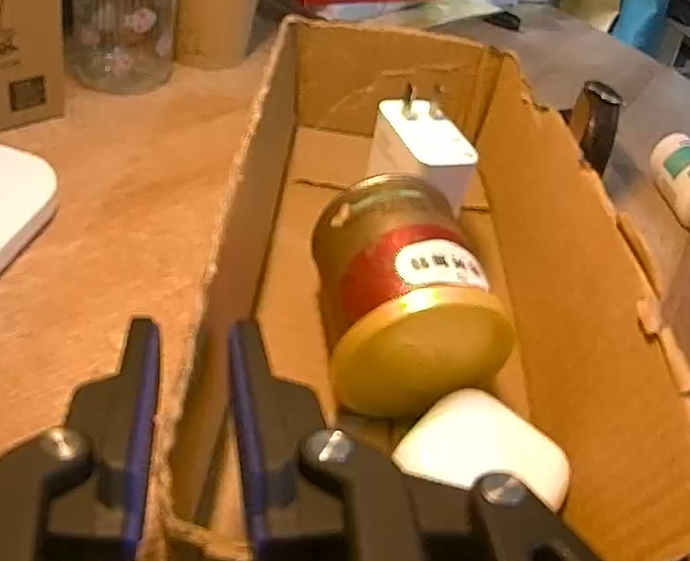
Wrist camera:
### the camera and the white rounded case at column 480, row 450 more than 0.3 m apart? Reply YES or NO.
NO

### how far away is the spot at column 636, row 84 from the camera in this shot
0.523 m

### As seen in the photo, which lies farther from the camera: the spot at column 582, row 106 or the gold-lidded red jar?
The spot at column 582, row 106

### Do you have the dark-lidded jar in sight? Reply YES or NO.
NO

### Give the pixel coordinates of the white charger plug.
column 420, row 151

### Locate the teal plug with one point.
Not found

